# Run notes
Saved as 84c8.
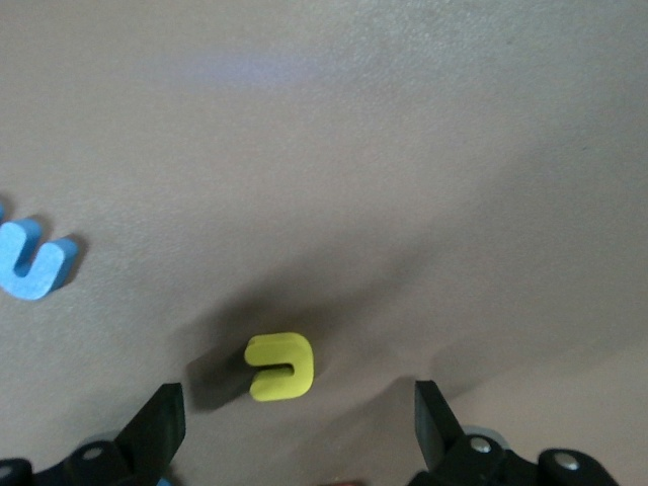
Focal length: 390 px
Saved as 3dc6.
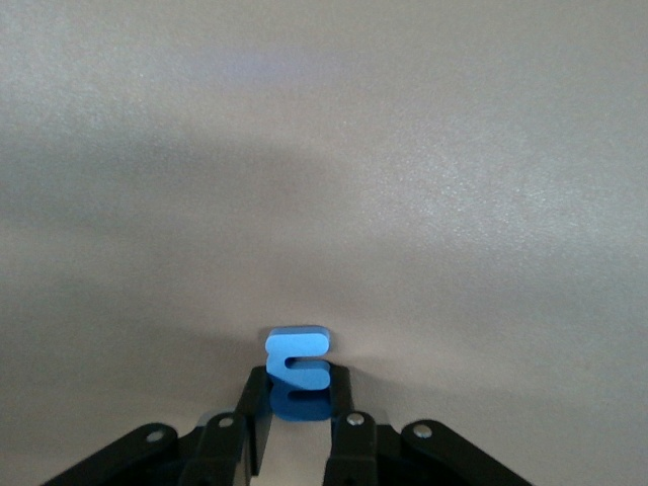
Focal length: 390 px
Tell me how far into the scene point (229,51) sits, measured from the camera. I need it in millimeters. 138 mm
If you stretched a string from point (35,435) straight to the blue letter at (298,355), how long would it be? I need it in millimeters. 113 mm
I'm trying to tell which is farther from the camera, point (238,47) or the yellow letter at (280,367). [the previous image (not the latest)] the yellow letter at (280,367)
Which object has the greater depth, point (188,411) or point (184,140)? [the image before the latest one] point (188,411)
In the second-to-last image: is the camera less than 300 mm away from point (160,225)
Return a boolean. true
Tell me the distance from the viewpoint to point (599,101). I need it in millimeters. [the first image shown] 132 mm
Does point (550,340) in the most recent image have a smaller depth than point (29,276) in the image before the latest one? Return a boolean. false
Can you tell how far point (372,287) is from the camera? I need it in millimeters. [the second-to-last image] 144 mm
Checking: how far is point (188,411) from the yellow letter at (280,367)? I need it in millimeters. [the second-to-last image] 42 mm
